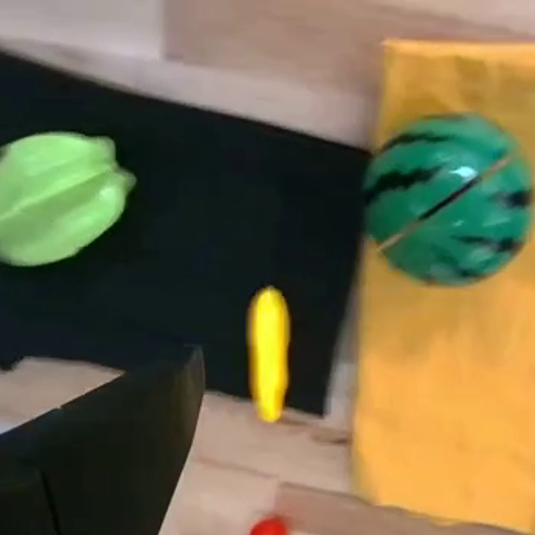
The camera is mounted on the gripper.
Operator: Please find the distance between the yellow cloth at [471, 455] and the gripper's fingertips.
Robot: 17.8 cm
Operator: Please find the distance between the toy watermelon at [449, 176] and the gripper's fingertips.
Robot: 7.3 cm
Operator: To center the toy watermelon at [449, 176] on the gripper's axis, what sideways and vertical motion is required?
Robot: 2.3 cm to the right, 3.0 cm up
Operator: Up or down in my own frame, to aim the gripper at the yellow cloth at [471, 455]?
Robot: down
